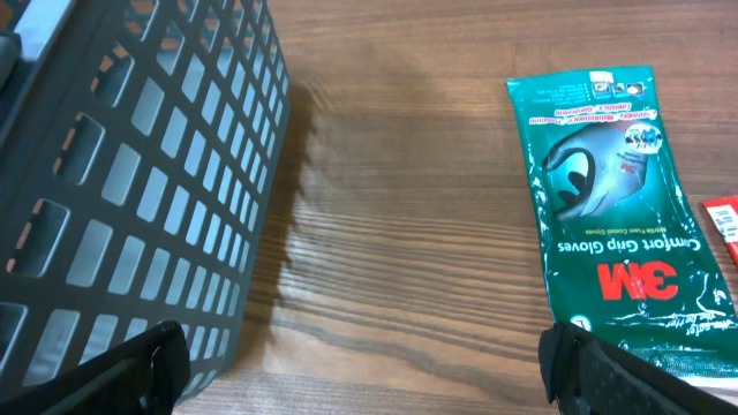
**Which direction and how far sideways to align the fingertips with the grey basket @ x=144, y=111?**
108 mm to the left

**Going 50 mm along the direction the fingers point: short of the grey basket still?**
yes

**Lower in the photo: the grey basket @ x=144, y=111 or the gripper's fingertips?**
the gripper's fingertips

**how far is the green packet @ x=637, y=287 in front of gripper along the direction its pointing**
172 mm

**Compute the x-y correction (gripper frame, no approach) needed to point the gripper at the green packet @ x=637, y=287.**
217 mm to the right; 118 mm down

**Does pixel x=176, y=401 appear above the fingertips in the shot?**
no

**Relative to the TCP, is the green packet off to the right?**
yes

